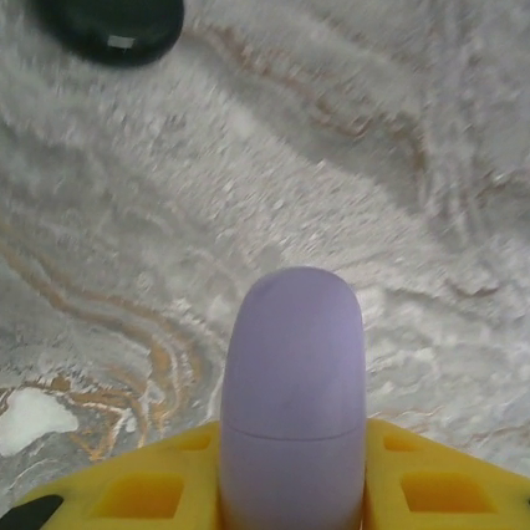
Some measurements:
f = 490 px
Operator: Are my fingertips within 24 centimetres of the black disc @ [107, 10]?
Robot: Yes.
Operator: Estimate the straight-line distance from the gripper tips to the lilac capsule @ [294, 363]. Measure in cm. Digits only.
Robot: 3.4
